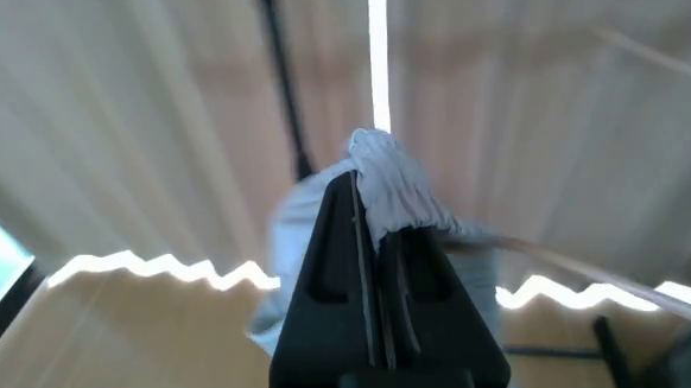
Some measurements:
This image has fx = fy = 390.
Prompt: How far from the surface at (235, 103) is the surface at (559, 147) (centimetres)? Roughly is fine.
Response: Roughly 69 centimetres.

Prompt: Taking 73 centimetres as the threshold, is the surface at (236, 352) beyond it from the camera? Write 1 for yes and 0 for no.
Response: 1

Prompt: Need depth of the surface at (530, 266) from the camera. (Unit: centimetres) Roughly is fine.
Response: Roughly 107 centimetres from the viewpoint.

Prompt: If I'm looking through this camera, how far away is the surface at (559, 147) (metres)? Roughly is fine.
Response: 0.80 metres, roughly.

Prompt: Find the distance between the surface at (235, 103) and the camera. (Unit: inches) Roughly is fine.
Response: It's roughly 34 inches from the lens.

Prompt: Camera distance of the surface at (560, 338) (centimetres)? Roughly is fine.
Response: 111 centimetres, roughly.

